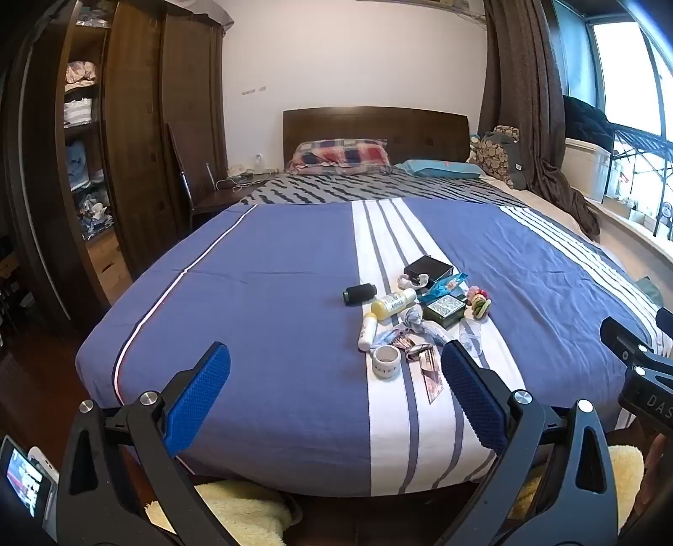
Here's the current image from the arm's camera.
Work out how far point (181, 273) is from the camera's viewpoint. [meters]
0.51 m

is point (122, 269) behind point (196, 407) depth-wise
yes

What is the Euclidean distance between point (242, 85) and point (318, 175) in meters?
1.15 m

Find the real distance, not the image one, between point (196, 407) and point (122, 269). [meters]
1.49 m

Give the depth of point (242, 85) relative to the camera. [meters]
1.64 m

How far does the camera sit from point (172, 199) in meters?
1.36 m

How much distance separates the camera from point (318, 175) in meters?
1.55 m

